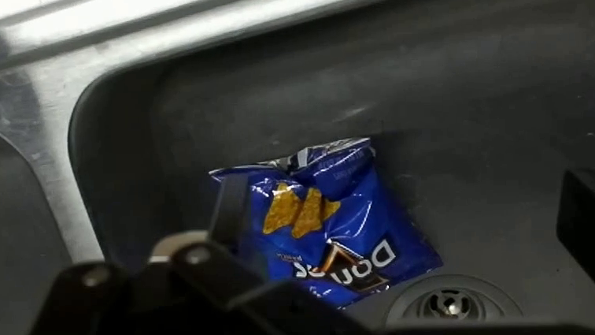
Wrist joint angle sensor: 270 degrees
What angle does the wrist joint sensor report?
The wrist joint sensor reports 270 degrees.
Is the spot at [63, 191] more in the foreground than the point at [380, 131]?
Yep.
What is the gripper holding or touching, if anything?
Nothing clearly held; one finger overlaps the blue chip bag.
Tell me how much more distant the drain at [453, 303] is than the basin at [497, 89]. Answer in m.
0.069 meters.
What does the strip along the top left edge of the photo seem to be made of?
It seems to be made of shiny metal, probably stainless steel.
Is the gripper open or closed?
It looks open.
